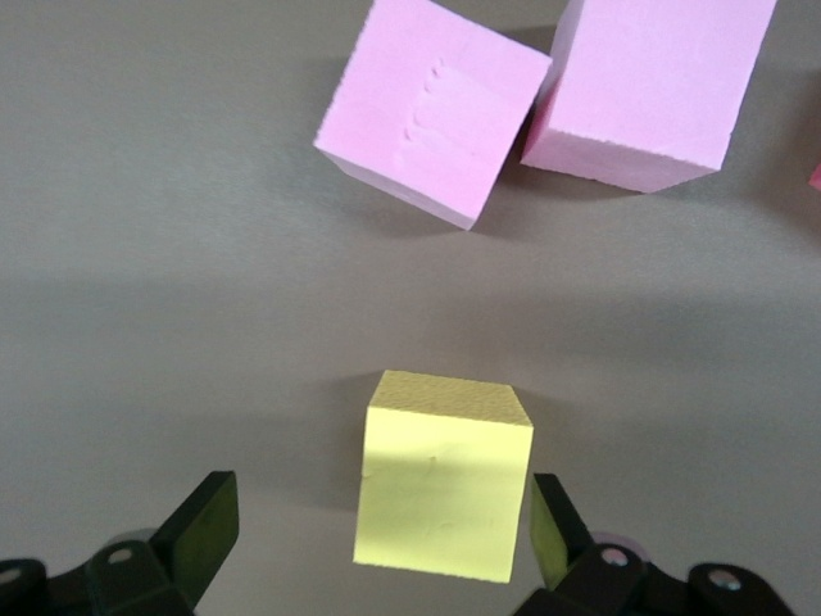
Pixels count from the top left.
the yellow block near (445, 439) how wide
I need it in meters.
roughly 0.060 meters

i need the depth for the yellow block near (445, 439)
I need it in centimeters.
roughly 18.2 centimeters

